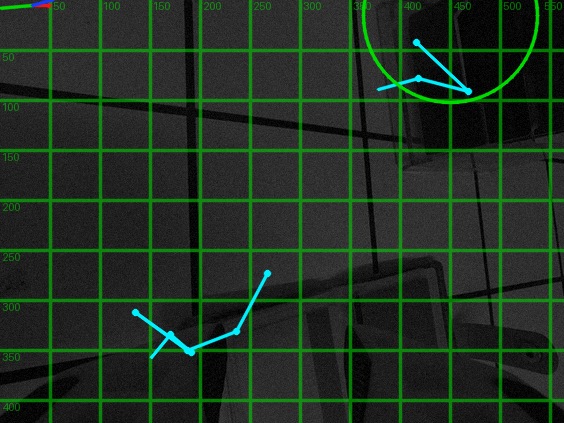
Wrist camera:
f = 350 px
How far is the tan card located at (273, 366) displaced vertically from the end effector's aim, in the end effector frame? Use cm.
down by 5.2 centimetres
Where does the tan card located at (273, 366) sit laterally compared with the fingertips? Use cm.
left by 0.5 centimetres
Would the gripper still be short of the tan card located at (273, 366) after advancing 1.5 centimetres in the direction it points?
yes
